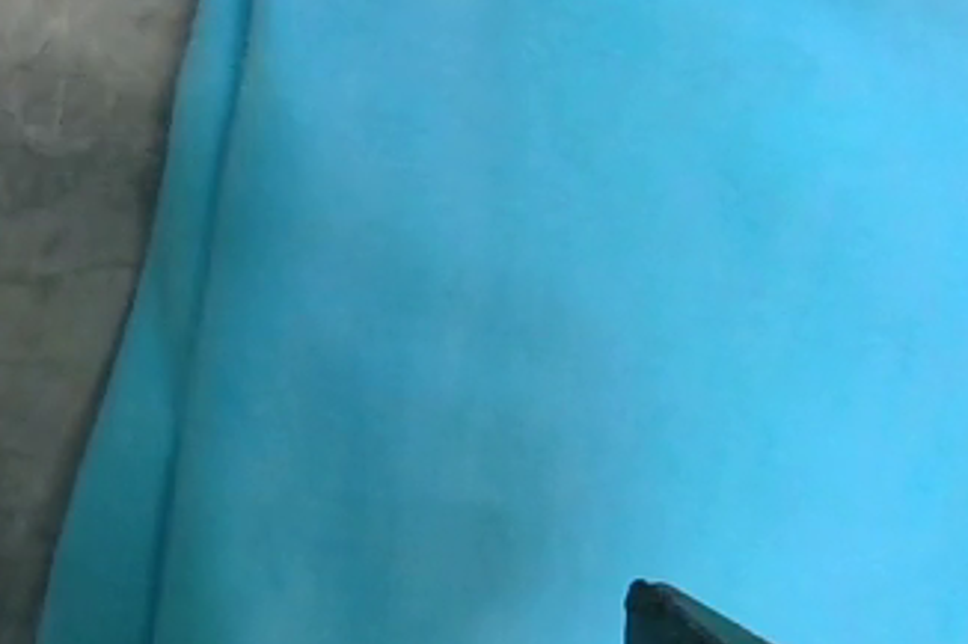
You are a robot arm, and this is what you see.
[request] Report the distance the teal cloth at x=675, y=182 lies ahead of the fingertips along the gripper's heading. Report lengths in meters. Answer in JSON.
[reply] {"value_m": 0.069}
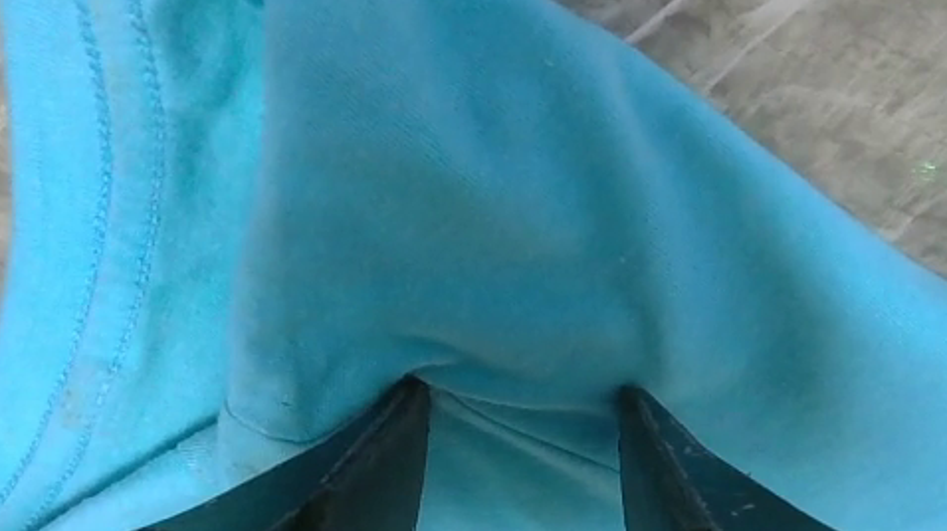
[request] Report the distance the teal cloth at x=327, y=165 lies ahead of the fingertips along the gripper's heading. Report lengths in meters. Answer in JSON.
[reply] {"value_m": 0.006}
